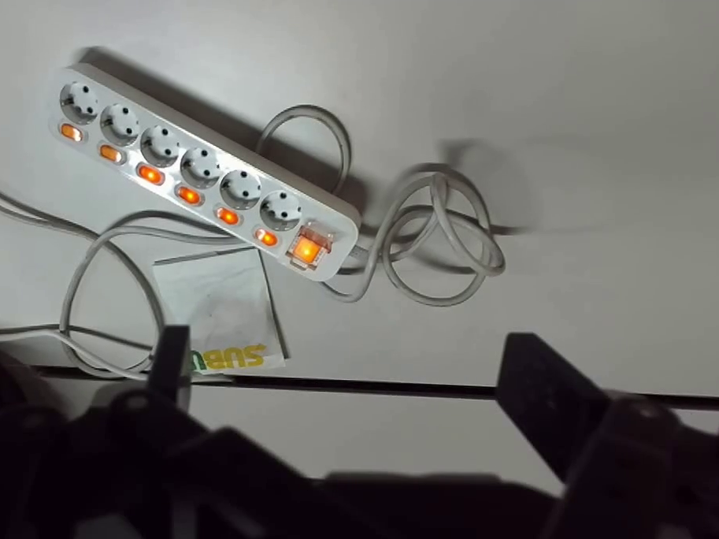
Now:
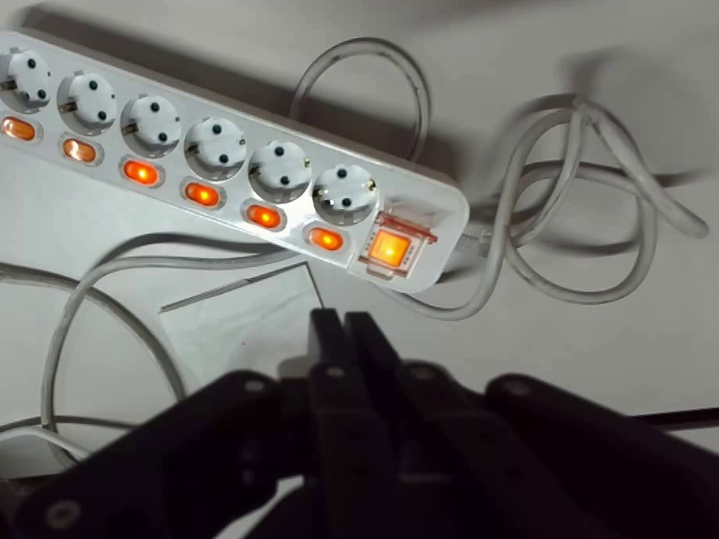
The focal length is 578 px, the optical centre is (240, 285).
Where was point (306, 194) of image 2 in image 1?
[257, 206]
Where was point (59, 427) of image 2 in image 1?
[71, 333]
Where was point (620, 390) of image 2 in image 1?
[464, 366]
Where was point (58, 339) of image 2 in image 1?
[79, 272]
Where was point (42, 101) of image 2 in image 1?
[89, 115]
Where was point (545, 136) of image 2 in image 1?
[419, 191]
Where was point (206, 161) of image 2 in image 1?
[195, 172]
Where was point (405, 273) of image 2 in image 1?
[315, 267]
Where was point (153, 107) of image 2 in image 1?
[164, 132]
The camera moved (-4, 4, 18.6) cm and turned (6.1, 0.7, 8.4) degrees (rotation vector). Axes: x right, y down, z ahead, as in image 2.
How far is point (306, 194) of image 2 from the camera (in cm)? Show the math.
In image 1: (257, 206)
Lens distortion: small
With the camera's turn undone = (257, 206) rotated by (-6.1, -0.7, -8.4) degrees = (243, 267)
Shift in y = 267 - 194 = 73 px
Pixels from centre = 267 - 285 = -18 px
Depth = (focal length * move down - pixels from centre * move ahead) / shift = (578 * 4 - (-18) * 18.6) / 73 = (2312 - (-334.8)) / 73 = 2646.8 / 73 = 36.3 cm
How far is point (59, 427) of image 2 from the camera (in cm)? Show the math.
In image 1: (71, 333)
Lens distortion: small
With the camera's turn undone = (71, 333) rotated by (-6.1, -0.7, -8.4) degrees = (74, 421)
Shift in x = 74 - 59 = 15 px
Pixels from centre = 74 - 240 = -166 px
Depth = (focal length * move right - pixels from centre * move ahead) / shift = (578 * (-4) - (-166) * 18.6) / 15 = (-2312 - (-3087.6)) / 15 = 775.6 / 15 = 51.7 cm
